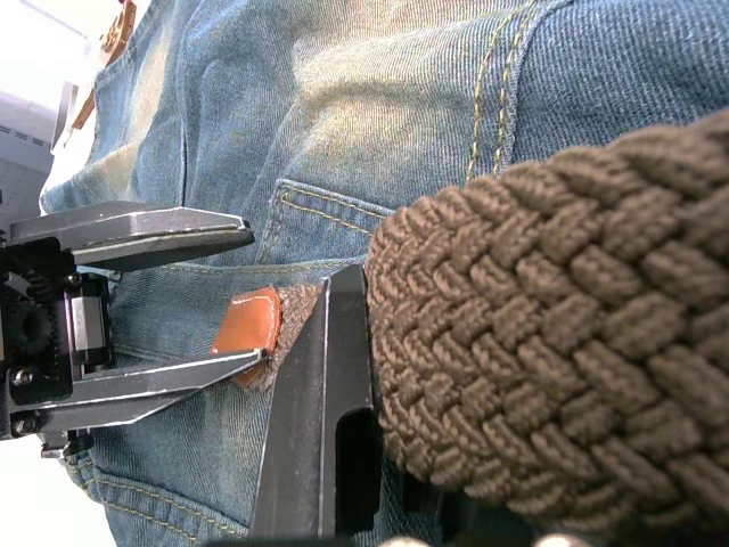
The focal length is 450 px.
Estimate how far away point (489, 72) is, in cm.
10.2
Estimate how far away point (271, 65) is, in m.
0.18
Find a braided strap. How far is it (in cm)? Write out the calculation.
Position in the image: (550, 296)
Edge pixels: (547, 162), (547, 521)
Span in pixels = 521 - 162 = 359 px
Actual span ≈ 4.5 cm
Distance from the camera = focal length × actual span / span in pixels = 450 × 4.5 / 359 = 5.6 cm
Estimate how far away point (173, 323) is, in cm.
18.3
